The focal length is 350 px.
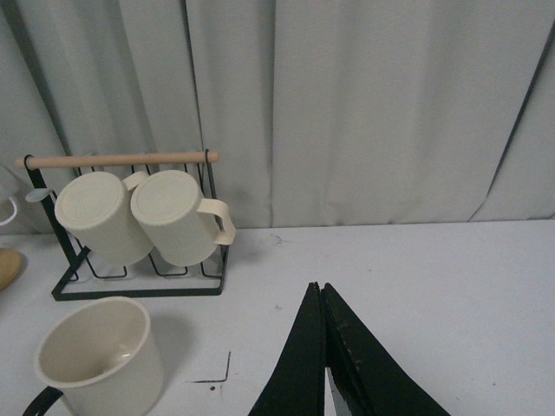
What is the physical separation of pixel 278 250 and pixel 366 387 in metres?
0.482

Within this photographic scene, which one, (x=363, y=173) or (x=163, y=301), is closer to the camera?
(x=163, y=301)

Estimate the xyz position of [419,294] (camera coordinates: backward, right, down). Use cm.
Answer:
(-46.0, 18.9, 11.0)

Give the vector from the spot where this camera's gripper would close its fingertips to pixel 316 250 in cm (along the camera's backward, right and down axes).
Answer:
(-44.0, 5.1, 3.8)

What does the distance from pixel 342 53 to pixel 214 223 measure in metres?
0.253

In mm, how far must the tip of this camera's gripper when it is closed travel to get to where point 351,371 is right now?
35

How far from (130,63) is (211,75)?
99mm

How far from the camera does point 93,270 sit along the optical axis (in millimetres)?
469

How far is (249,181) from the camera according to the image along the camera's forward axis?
517mm

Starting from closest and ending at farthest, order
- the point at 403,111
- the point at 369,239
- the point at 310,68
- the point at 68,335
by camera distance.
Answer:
the point at 68,335, the point at 310,68, the point at 403,111, the point at 369,239

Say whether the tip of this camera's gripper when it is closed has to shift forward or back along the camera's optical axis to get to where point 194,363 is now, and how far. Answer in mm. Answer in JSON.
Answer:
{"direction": "forward", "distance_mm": 277}

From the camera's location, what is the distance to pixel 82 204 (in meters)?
0.364

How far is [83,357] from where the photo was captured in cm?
34.1

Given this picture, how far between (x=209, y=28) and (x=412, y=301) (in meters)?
0.412

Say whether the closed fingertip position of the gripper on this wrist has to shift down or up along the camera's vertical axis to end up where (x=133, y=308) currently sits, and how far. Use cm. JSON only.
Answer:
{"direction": "down", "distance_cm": 7.3}

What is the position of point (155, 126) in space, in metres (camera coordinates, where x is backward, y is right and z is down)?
(-0.447, -0.159, -0.111)

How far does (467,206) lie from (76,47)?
1.945 feet

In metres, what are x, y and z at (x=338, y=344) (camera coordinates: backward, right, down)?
(-0.075, 0.013, 0.029)

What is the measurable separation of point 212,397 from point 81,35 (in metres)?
0.412

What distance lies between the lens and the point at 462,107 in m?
0.450

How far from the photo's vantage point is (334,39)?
0.393 meters

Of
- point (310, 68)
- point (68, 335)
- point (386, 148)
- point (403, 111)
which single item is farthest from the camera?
point (386, 148)

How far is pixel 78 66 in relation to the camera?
0.392m

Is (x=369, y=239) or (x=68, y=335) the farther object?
(x=369, y=239)

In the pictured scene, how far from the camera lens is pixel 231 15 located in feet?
1.218

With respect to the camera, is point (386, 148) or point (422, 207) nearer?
point (386, 148)

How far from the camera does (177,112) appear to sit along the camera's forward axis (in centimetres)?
43.5
